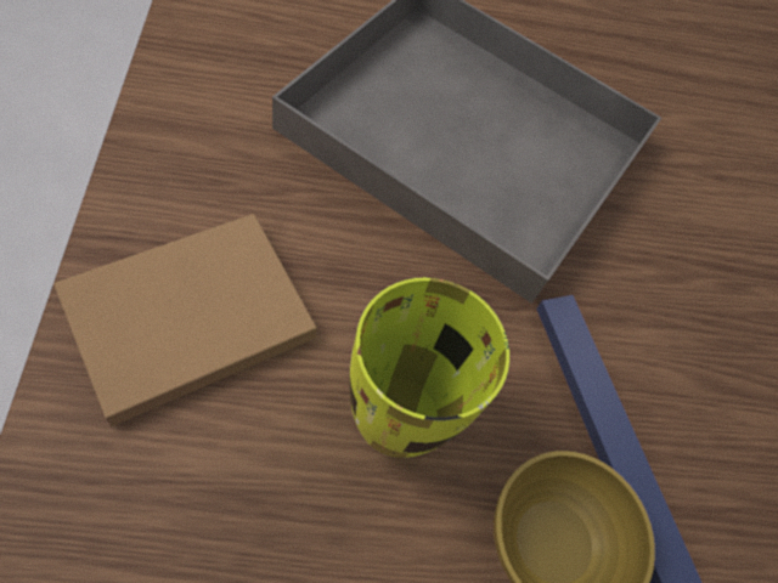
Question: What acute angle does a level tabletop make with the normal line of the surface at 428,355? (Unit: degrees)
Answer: 9 deg

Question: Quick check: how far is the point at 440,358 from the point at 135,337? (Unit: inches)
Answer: 8.8 in

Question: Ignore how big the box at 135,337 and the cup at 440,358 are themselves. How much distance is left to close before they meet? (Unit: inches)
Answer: 2.1 in

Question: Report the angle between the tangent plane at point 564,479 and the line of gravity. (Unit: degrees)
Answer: 39 deg

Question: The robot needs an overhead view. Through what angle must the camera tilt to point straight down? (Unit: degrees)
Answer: 30 deg

